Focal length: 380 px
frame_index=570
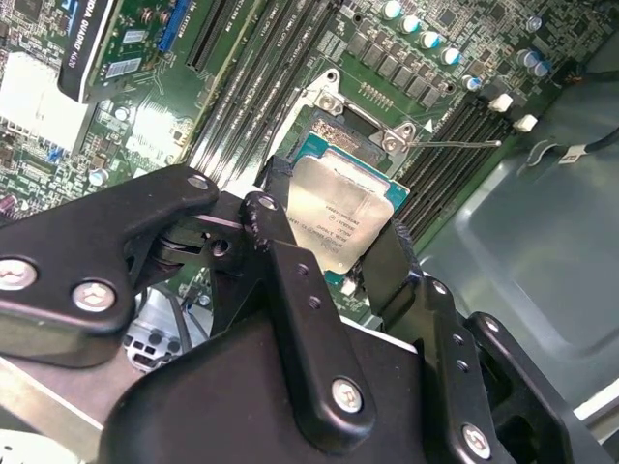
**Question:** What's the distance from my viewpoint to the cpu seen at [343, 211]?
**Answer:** About 0.149 m from the camera.

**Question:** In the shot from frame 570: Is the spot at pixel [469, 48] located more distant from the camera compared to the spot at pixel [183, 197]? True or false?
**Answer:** True.

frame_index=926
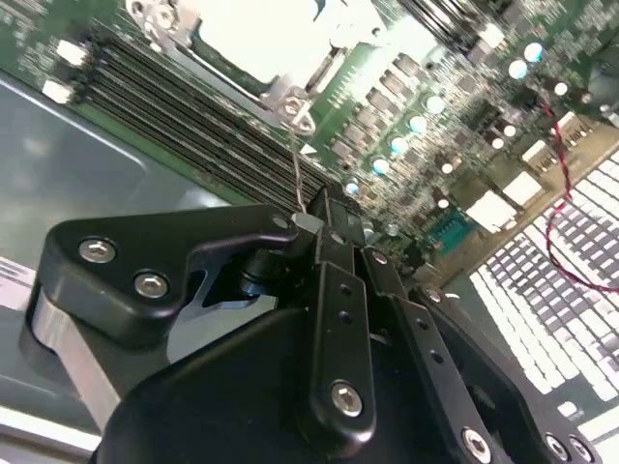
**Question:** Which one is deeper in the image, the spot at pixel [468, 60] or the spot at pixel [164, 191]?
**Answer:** The spot at pixel [164, 191].

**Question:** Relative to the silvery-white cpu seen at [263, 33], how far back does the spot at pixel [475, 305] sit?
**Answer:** Depth difference is 0.028 m.

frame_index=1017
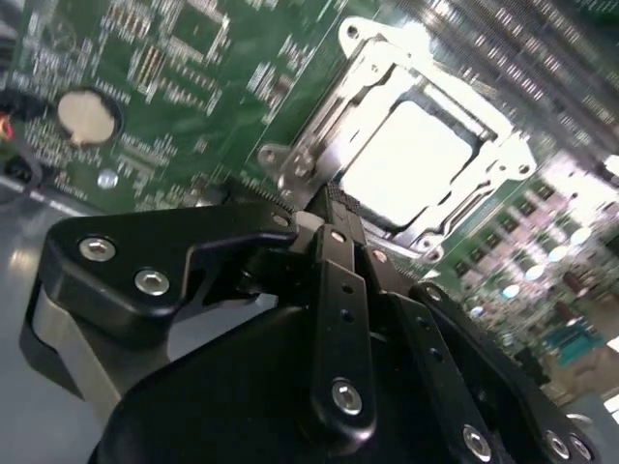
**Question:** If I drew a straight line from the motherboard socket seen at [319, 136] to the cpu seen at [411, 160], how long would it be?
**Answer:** Around 0.039 m, point to point.

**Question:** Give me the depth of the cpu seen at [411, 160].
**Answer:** Somewhere near 0.155 m.

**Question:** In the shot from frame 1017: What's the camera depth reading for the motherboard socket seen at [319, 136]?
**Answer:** Around 0.150 m.

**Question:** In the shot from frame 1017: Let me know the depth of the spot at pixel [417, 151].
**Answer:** It's about 0.153 m away.

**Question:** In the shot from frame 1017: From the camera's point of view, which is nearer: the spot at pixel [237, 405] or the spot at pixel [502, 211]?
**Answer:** The spot at pixel [237, 405], I think.

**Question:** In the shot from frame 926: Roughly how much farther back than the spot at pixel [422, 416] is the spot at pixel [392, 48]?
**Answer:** The spot at pixel [392, 48] is farther by 0.114 m.

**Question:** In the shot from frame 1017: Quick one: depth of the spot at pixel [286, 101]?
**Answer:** About 0.148 m.

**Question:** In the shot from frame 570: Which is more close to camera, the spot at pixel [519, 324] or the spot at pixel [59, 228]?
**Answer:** The closer one is the spot at pixel [59, 228].

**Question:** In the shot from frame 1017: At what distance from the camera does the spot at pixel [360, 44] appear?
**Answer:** About 0.137 m from the camera.

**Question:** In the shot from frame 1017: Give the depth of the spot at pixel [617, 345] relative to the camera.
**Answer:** Close to 0.188 m.

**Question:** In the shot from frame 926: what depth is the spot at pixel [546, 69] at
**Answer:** The camera is 0.193 m from the spot at pixel [546, 69].

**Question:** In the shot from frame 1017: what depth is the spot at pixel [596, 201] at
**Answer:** The camera is 0.177 m from the spot at pixel [596, 201].

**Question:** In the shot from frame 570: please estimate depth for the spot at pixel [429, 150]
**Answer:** It's about 0.237 m away.

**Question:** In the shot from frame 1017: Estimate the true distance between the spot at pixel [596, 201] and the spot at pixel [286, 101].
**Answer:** Estimated: 0.151 m.

